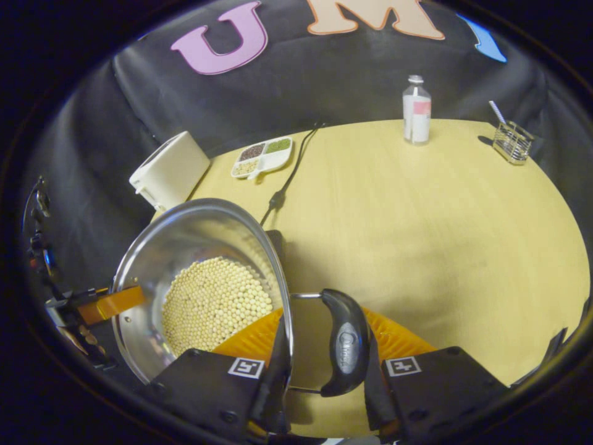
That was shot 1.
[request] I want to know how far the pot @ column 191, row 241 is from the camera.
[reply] About 0.224 m
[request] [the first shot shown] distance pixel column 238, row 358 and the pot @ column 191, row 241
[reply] About 0.194 m
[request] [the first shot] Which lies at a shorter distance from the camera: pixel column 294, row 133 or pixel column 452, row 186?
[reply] Pixel column 452, row 186
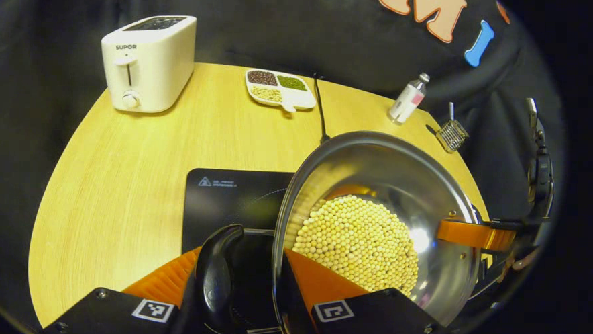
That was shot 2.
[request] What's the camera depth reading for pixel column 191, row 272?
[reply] About 0.091 m
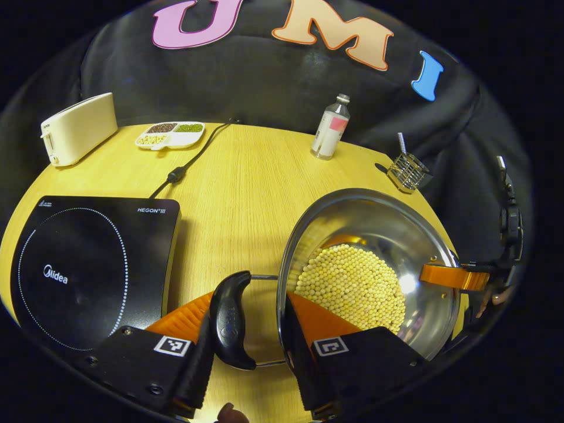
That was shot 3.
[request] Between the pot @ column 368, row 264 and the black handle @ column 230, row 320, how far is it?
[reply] About 0.191 m
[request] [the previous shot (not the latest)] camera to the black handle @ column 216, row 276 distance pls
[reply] About 0.086 m
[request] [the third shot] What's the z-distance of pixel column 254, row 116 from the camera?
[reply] About 0.486 m
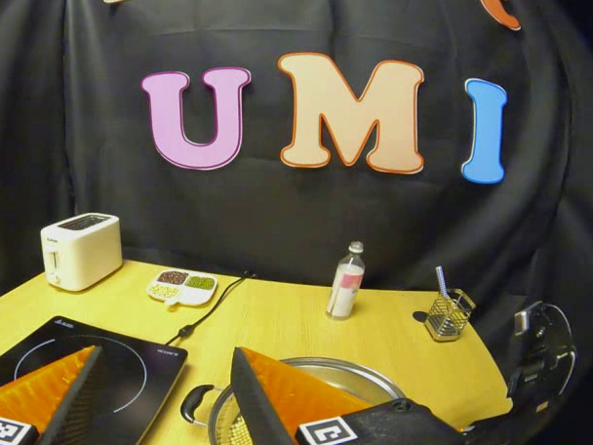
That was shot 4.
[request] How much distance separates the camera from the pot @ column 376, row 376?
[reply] About 0.398 m
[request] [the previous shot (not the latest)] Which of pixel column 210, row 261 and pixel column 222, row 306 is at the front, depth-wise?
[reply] Pixel column 222, row 306
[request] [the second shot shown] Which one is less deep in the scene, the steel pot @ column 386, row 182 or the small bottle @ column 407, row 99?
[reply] The steel pot
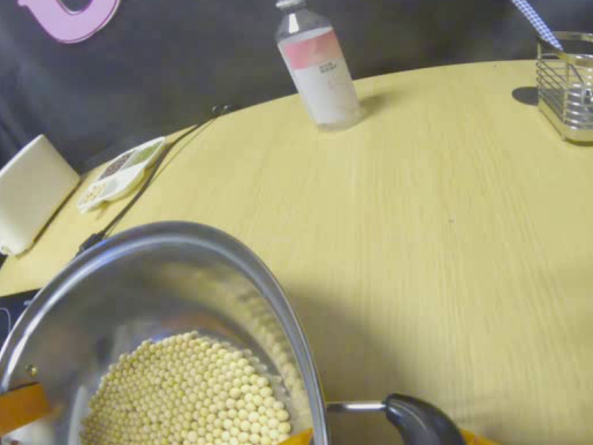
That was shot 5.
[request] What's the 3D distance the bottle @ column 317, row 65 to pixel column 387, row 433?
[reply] About 0.376 m
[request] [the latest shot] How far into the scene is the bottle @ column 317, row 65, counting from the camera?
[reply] About 0.364 m
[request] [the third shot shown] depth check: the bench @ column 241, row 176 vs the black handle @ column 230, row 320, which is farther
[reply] The bench
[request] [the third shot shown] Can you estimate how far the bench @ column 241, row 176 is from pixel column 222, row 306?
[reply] About 0.263 m
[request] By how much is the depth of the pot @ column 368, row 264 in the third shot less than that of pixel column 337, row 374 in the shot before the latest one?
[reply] 0.192 m
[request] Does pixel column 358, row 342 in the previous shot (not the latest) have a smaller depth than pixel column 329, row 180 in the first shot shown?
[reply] No
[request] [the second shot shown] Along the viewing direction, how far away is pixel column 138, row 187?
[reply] About 0.218 m
